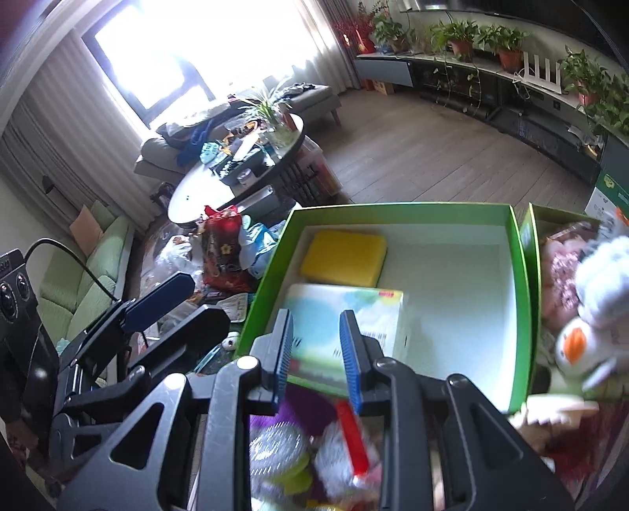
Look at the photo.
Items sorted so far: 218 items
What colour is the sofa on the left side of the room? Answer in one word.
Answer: Green
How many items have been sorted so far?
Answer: 218 items
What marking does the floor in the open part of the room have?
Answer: Straight lines between wood-look planks
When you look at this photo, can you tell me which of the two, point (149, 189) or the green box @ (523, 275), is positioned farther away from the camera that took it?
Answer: point (149, 189)
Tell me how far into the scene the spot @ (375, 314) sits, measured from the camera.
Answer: 223 millimetres
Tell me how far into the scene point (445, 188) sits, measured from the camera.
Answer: 976 millimetres
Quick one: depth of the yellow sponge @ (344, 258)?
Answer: 289 millimetres
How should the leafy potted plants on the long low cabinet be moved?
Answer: Hold each one by its pot and keep it upright so the soil doesn't spill and the leaves aren't crushed.
